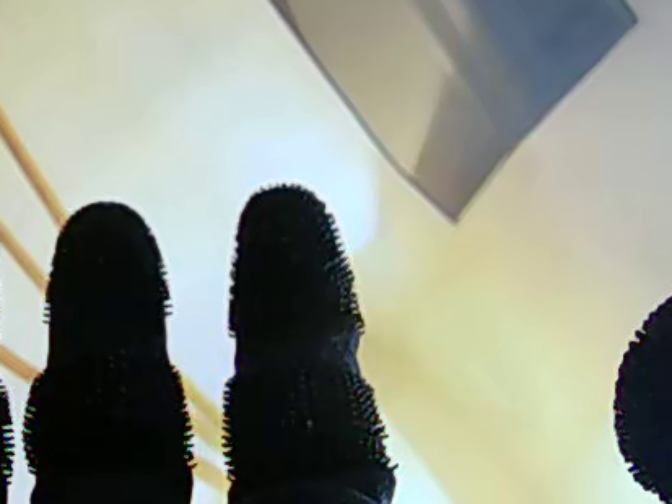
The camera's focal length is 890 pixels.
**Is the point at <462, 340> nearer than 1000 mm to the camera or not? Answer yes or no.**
yes

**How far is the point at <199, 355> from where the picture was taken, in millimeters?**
664

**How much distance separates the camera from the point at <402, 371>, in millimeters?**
768

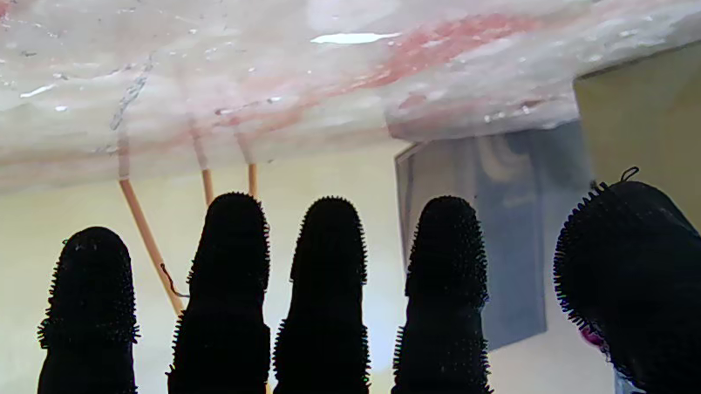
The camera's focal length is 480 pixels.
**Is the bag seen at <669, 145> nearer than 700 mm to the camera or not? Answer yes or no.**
yes

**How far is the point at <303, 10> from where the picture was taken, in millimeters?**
170

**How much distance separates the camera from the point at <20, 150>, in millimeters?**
274

